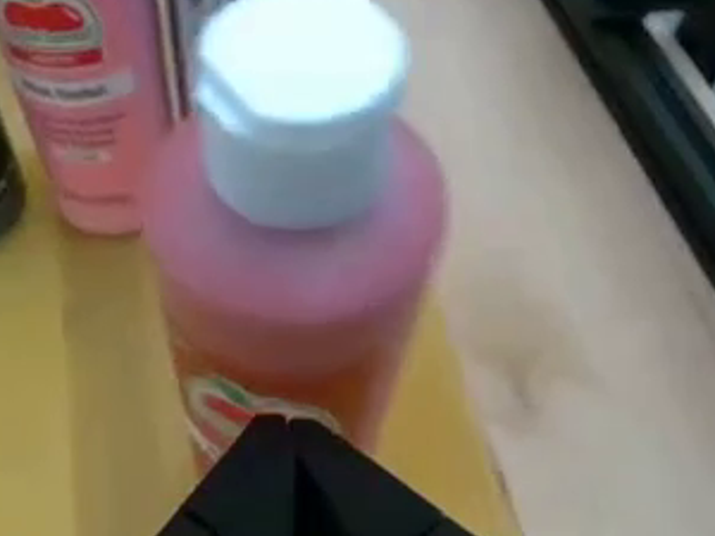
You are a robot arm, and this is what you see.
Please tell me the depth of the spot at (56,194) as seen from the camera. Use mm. It's about 270mm away.
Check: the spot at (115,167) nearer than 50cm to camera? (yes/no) Yes.
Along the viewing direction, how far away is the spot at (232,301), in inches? 4.5in from the camera.
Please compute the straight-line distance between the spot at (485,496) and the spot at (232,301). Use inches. roughly 6.0in
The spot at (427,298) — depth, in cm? Maybe 28.0cm.
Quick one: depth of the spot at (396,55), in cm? Roughly 10.3cm from the viewpoint.
